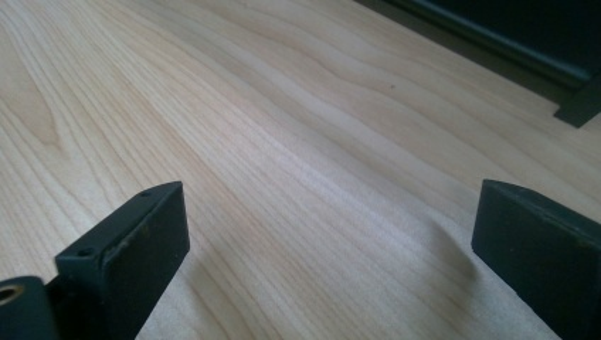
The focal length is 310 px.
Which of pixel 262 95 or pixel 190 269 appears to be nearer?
pixel 190 269

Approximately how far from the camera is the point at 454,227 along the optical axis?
0.365ft

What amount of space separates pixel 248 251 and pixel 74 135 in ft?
0.310

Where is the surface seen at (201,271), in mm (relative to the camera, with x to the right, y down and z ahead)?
(-33, 34, 104)

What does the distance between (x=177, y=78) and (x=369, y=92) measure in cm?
9.2

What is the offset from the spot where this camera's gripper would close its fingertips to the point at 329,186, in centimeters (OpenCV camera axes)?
(0.2, 0.0, 0.7)

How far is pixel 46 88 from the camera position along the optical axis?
5.77 inches

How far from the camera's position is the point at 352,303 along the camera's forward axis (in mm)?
99

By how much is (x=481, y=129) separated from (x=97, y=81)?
0.179 metres

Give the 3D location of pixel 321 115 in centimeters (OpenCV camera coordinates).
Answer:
(0.9, -2.4, 13.7)

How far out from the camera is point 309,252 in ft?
0.352

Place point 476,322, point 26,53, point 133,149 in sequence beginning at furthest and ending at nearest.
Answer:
1. point 26,53
2. point 133,149
3. point 476,322

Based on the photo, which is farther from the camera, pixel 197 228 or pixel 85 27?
pixel 85 27

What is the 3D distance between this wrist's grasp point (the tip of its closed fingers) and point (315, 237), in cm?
1.8

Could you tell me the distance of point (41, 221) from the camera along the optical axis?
0.374ft

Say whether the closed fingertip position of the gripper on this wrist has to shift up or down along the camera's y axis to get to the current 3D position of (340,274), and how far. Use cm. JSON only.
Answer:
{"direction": "down", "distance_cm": 2.8}

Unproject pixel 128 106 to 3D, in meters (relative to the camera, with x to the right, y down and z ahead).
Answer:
(-0.079, -0.029, 0.140)

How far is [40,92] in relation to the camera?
145 mm

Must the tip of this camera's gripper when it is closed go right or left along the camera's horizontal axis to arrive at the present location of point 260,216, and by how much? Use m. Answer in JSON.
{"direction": "left", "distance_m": 0.024}

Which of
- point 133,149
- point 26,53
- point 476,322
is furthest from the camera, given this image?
point 26,53

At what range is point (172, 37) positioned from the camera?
6.45 inches

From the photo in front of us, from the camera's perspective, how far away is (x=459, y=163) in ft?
0.407

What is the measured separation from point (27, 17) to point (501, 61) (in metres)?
0.258

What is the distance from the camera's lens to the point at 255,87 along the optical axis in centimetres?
14.5

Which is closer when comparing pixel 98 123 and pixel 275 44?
pixel 98 123

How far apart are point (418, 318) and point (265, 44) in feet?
0.459

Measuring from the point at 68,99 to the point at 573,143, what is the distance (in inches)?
8.83
